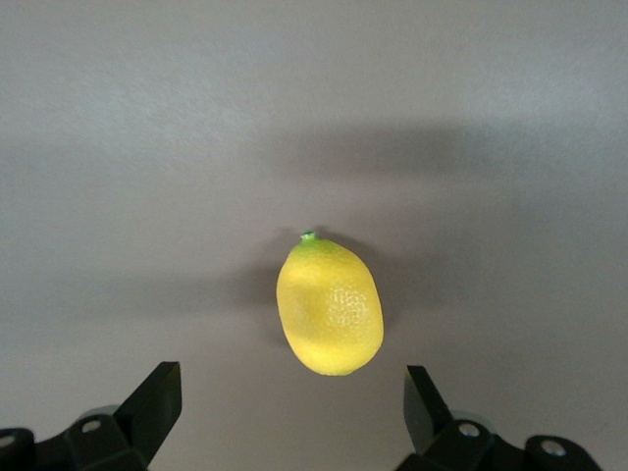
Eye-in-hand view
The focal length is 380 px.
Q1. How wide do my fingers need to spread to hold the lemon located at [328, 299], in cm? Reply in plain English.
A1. Somewhere near 5.9 cm.

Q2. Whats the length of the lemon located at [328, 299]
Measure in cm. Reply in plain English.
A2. 8.9 cm.

